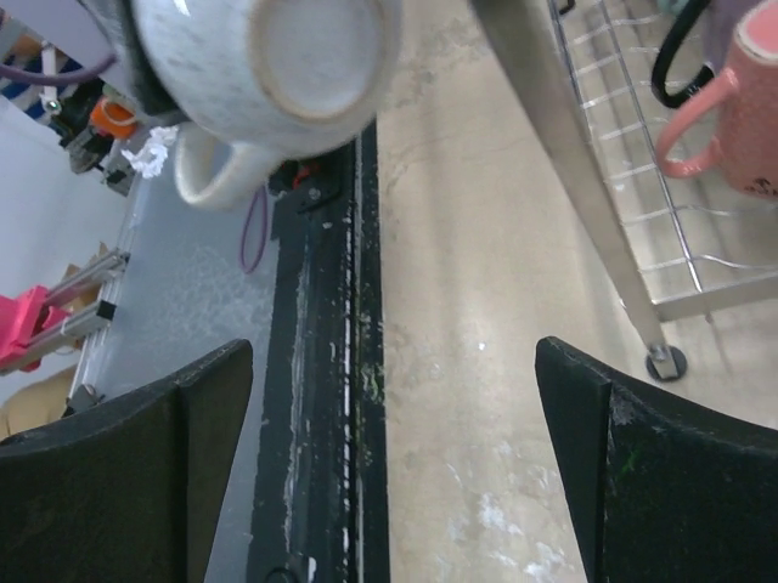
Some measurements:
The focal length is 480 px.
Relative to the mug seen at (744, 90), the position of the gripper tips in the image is lower.
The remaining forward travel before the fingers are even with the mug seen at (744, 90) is 13.2 centimetres.
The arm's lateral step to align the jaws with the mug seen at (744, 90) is 16.4 centimetres to the right.
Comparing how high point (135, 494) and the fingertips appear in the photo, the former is lower.
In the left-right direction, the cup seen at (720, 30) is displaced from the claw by 17.9 centimetres to the right.
